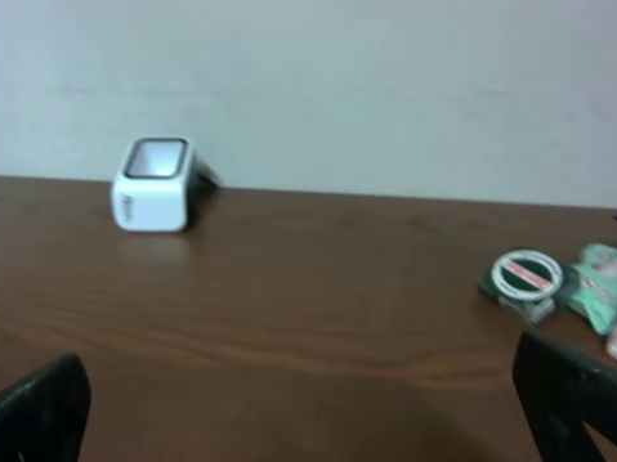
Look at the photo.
The approach-axis offset between the TCP and the crinkled turquoise plastic packet at (611, 277) is 260 mm.
Laterally, the crinkled turquoise plastic packet at (611, 277) lies away from the gripper tips by 297 mm right.
